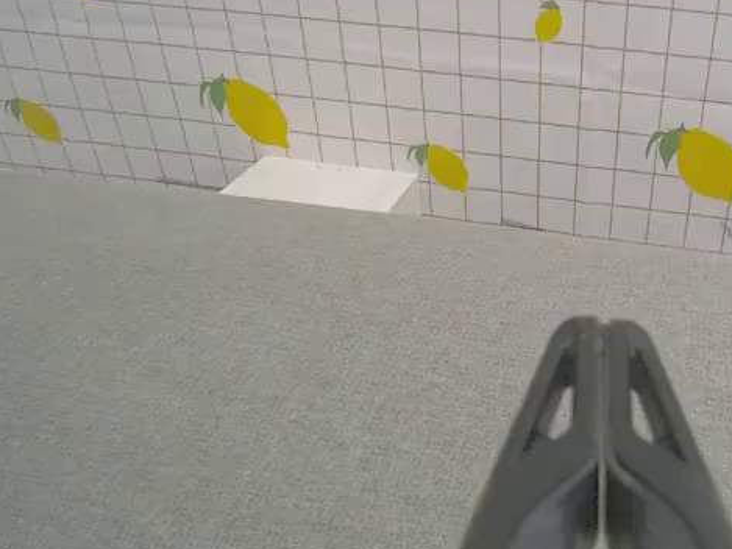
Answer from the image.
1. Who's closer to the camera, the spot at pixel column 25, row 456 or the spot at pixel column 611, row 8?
spot at pixel column 25, row 456
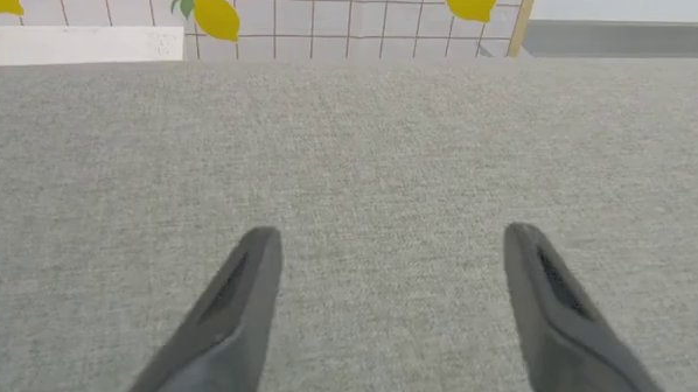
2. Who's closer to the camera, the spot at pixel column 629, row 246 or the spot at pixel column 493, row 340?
spot at pixel column 493, row 340
